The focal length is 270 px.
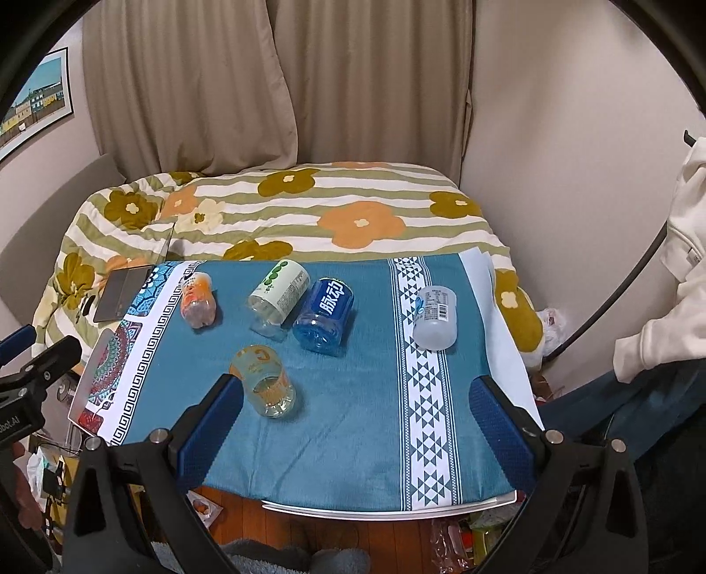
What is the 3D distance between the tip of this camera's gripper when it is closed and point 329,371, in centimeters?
23.2

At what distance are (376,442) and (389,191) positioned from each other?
3.216 feet

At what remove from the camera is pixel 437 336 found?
0.341 meters

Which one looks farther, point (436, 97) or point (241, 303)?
point (436, 97)

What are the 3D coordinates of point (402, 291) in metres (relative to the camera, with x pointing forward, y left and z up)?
(0.447, -0.080, 0.016)

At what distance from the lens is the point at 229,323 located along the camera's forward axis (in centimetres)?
40.2

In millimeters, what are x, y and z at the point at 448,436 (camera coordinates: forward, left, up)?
(287, -115, -165)

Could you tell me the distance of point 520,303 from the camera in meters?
0.561

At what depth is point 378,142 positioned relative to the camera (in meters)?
1.315

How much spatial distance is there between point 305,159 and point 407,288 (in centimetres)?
124.2

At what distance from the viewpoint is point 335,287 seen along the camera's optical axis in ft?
1.211

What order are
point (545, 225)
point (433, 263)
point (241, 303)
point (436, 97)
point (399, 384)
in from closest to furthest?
point (399, 384)
point (241, 303)
point (433, 263)
point (545, 225)
point (436, 97)

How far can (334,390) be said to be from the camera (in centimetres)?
33.4

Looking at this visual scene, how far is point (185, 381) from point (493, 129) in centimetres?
138.9

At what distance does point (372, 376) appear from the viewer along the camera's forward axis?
0.346 metres

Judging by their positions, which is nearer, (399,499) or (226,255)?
(399,499)

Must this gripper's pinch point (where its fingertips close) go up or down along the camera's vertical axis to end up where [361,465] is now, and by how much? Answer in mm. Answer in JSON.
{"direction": "down", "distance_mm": 151}

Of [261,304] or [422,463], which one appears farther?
[261,304]

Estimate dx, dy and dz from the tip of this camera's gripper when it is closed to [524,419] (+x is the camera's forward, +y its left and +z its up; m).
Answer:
(-0.056, -0.057, -0.004)

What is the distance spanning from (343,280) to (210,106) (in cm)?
134.0

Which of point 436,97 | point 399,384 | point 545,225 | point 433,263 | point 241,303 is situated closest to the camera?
point 399,384

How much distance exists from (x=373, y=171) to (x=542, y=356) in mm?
1013

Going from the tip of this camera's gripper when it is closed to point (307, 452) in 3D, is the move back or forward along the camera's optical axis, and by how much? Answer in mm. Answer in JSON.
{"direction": "forward", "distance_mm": 149}

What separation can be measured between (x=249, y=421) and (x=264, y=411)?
3.2cm

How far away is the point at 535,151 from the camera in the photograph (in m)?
0.705

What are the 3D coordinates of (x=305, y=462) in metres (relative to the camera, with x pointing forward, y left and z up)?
(0.269, 0.056, -0.186)

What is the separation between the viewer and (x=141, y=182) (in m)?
1.063
